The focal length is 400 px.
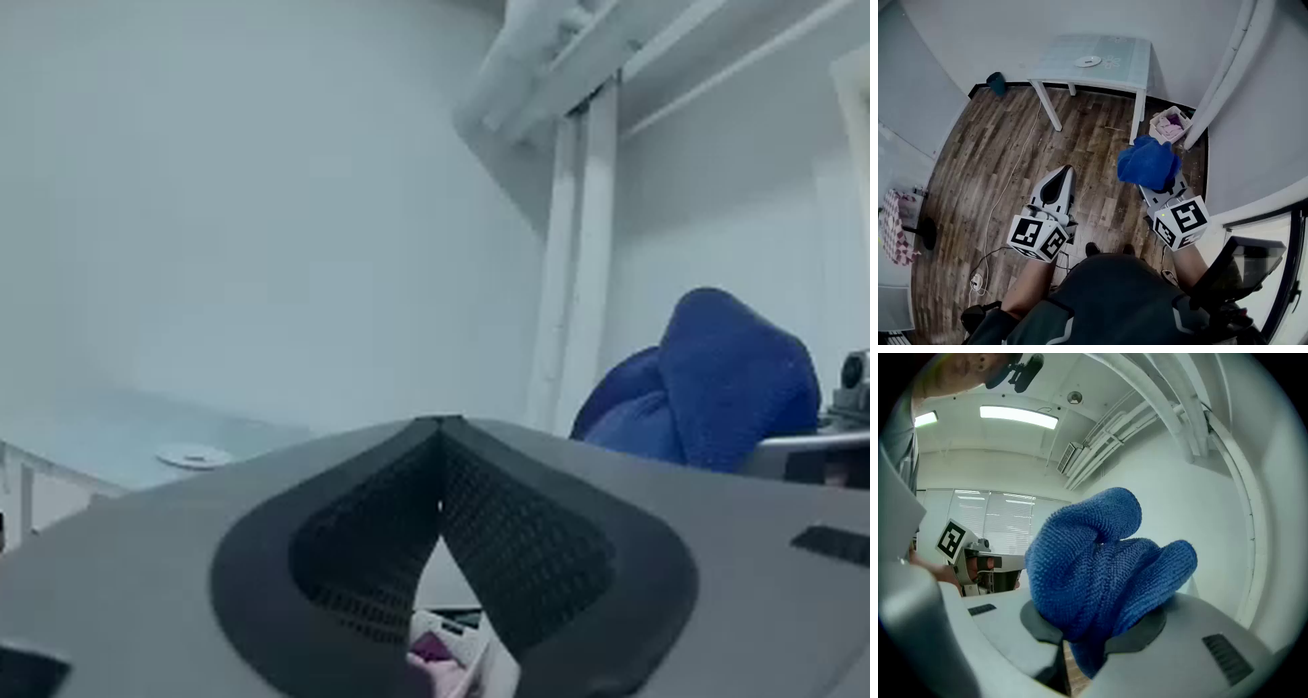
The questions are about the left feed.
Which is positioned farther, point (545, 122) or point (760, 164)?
point (545, 122)

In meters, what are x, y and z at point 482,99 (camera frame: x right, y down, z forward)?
(0.173, -0.866, 1.202)

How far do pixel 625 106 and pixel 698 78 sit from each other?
29.8cm

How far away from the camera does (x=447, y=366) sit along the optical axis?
4.901 ft

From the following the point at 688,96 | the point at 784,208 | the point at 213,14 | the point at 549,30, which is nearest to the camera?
the point at 784,208

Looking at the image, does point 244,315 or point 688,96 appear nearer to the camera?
point 688,96

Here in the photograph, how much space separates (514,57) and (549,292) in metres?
0.738

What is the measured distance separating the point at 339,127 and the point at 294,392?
97.8cm

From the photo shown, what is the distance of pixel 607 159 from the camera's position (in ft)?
3.318

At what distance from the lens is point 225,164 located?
1220 mm

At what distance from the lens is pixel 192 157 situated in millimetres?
1184

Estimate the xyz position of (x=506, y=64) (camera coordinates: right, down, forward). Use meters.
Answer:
(0.224, -0.844, 0.982)

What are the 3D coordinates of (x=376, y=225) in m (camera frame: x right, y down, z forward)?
(-0.213, -0.435, 1.379)

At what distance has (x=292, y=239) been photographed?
1.310 metres

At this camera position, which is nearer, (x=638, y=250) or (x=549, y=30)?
(x=549, y=30)

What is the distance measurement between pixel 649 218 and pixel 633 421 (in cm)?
117.6

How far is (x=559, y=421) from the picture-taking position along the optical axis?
44.56 inches

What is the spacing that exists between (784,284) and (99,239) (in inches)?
78.94

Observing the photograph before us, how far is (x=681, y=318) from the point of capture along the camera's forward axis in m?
0.201

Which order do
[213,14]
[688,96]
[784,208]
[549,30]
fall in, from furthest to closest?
[213,14] → [688,96] → [549,30] → [784,208]

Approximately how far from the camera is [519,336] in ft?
5.111

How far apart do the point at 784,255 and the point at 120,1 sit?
2499 mm

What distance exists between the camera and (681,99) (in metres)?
0.957
